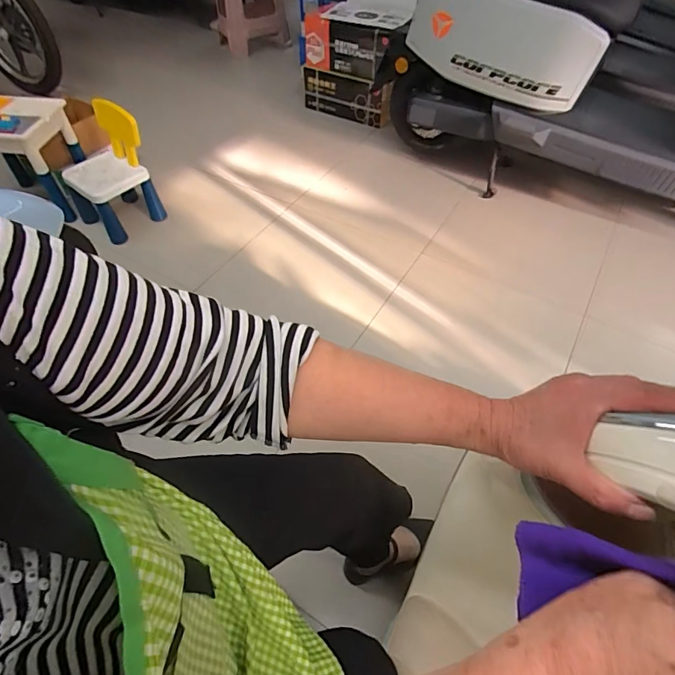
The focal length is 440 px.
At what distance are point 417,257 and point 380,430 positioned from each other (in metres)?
1.39

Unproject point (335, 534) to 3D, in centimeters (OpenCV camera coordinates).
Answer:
(-0.3, 30.9, 68.7)

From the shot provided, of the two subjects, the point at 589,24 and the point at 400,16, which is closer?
the point at 589,24

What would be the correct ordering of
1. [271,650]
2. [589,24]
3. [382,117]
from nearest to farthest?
1. [271,650]
2. [589,24]
3. [382,117]

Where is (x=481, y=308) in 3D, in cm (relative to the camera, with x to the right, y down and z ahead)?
(47.9, -9.8, 144.8)

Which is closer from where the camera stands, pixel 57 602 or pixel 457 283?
pixel 57 602

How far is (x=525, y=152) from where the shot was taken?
1.71m

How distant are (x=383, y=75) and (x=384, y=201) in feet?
1.79

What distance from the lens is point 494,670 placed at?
22.4 cm

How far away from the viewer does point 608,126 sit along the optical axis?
5.135 feet

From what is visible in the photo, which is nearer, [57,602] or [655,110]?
[57,602]

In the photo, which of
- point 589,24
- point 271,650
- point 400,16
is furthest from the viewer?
point 400,16

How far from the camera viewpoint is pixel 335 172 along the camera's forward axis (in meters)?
2.02

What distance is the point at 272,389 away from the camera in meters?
0.33

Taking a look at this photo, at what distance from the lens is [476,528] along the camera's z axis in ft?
2.02

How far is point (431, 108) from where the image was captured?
1.76 metres

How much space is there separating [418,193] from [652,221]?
3.015ft

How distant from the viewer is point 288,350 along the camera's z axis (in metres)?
0.33

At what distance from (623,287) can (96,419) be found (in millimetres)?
1703

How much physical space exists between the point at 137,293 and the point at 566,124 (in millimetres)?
1799

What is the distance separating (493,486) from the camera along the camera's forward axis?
0.60 meters

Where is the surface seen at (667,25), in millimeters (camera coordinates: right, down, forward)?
(1538, -1455, 2034)

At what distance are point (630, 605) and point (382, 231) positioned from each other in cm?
162.8
